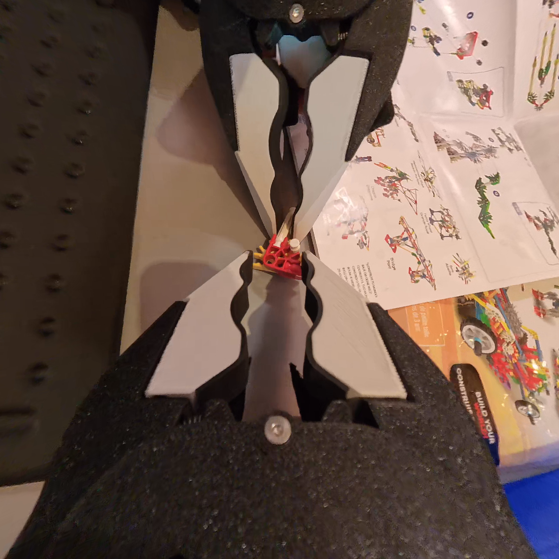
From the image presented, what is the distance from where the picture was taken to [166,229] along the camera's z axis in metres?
0.159

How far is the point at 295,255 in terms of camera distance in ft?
0.491

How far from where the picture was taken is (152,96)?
17.8cm

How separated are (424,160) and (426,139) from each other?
0.109 ft

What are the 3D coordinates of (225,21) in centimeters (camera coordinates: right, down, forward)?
(-2.5, -11.8, 10.7)

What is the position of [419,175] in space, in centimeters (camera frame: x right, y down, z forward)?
(12.2, -9.0, 20.4)

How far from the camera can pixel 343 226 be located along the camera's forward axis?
0.176 metres

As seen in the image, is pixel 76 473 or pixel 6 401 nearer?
pixel 76 473

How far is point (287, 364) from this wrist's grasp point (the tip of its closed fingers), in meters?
0.072

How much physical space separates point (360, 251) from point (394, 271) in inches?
1.16

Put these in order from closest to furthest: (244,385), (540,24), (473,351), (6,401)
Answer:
(244,385) < (6,401) < (473,351) < (540,24)

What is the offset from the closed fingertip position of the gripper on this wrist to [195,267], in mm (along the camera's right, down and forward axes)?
(-57, 7, 5)

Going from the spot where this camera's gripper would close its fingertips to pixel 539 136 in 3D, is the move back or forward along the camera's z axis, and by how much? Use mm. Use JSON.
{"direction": "forward", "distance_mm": 110}

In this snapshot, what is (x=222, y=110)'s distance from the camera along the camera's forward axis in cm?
12.5

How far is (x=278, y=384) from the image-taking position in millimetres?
154

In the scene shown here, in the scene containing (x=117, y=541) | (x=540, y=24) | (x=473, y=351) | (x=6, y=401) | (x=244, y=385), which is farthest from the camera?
(x=540, y=24)

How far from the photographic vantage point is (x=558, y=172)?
248mm

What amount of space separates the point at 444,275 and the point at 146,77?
0.270 m

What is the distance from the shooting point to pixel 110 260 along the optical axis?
0.135 m

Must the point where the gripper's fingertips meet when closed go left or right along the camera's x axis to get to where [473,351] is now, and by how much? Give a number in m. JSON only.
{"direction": "right", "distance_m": 0.153}

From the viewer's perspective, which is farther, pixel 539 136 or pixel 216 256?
pixel 539 136

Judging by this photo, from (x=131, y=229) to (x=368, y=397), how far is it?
0.529 ft

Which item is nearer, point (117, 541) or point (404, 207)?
point (117, 541)

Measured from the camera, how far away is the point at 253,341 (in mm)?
156

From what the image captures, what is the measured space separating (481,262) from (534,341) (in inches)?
3.52

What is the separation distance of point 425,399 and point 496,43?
0.427 m

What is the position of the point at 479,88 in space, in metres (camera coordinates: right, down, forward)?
(0.235, -0.225, 0.276)
